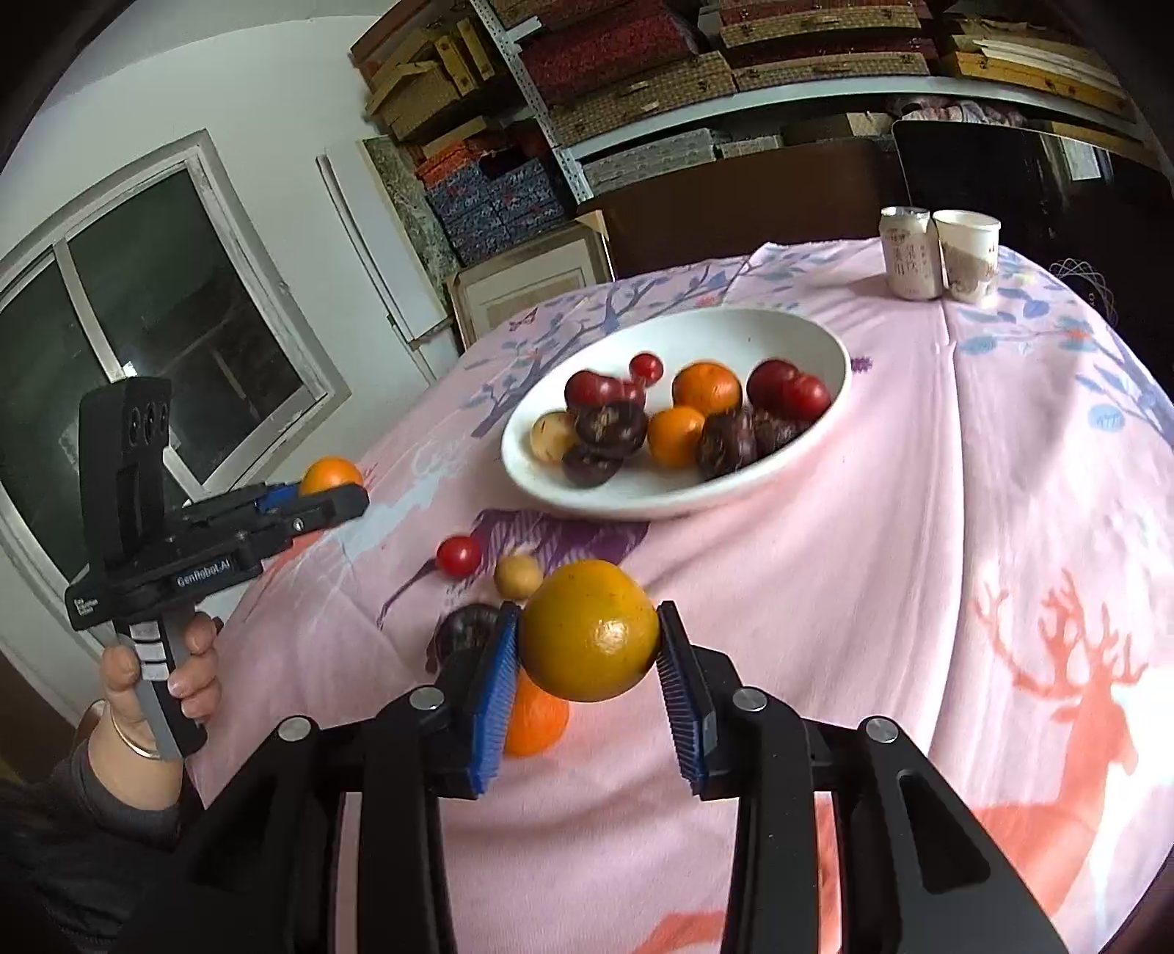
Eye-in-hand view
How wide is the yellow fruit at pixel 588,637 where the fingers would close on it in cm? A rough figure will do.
Around 3 centimetres
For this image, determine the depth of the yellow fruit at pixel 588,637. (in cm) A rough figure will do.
Around 10 centimetres
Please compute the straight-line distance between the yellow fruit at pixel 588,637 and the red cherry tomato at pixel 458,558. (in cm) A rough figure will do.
Around 20 centimetres
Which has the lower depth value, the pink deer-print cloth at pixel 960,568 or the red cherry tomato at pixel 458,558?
The pink deer-print cloth
